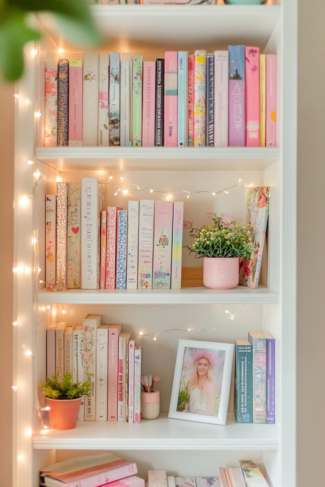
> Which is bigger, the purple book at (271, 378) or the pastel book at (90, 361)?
Between the pastel book at (90, 361) and the purple book at (271, 378), the one that would be longer end to end is the pastel book.
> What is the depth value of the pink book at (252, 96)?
From the look of it, the pink book at (252, 96) is 1.47 meters from the camera.
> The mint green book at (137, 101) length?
At full length, the mint green book at (137, 101) measures close to 0.20 meters.
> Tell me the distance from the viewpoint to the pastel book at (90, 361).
From the lens, the pastel book at (90, 361) is about 1.55 meters away.
